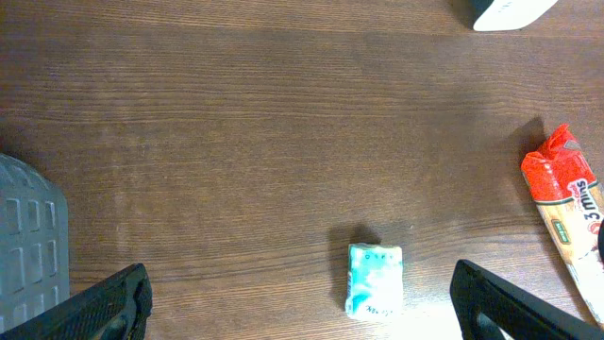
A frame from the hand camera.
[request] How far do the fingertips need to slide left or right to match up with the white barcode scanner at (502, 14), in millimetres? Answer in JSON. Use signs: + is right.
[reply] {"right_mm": 243}
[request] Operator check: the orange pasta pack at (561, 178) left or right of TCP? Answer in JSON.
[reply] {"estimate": "right"}
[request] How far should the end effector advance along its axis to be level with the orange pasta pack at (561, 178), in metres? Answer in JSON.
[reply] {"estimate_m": 0.245}
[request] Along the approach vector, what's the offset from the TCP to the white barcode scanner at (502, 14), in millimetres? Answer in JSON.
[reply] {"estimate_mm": 347}
